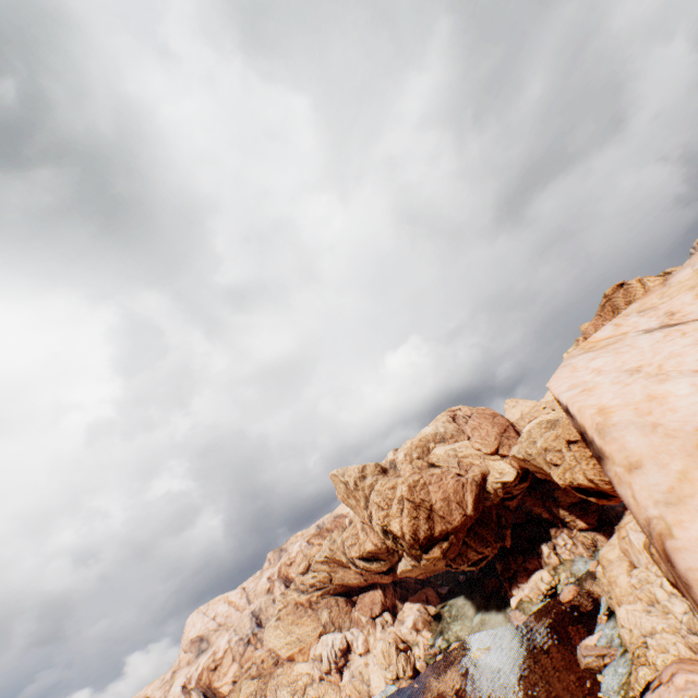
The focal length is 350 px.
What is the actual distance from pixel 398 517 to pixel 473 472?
756 inches

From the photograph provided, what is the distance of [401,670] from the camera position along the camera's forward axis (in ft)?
245

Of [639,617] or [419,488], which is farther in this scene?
[419,488]

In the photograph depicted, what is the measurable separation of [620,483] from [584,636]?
230ft

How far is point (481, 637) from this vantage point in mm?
73250

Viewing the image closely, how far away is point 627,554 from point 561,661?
19.1 meters

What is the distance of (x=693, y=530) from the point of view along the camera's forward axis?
450 centimetres

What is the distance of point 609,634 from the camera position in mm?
48531

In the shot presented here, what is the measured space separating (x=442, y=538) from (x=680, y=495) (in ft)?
246

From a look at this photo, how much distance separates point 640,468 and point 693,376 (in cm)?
218

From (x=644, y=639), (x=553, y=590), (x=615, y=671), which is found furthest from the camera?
(x=553, y=590)

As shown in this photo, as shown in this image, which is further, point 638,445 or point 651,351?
point 651,351

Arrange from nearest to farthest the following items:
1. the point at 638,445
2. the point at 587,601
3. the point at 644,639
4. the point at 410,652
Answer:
the point at 638,445
the point at 644,639
the point at 587,601
the point at 410,652

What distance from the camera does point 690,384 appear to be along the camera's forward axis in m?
6.00

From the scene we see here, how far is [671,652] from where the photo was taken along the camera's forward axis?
3684 centimetres

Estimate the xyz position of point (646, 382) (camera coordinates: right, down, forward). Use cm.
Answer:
(555, 62, 651)

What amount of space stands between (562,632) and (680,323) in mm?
73645

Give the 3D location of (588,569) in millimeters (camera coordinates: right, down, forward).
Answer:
(49130, 45325, 71625)

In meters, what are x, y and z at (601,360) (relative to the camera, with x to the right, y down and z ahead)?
(5.95, 0.27, 8.23)

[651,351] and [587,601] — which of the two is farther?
[587,601]

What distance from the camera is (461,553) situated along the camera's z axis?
7625 centimetres

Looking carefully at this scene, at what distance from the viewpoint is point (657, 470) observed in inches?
204

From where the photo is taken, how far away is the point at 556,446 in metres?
58.9
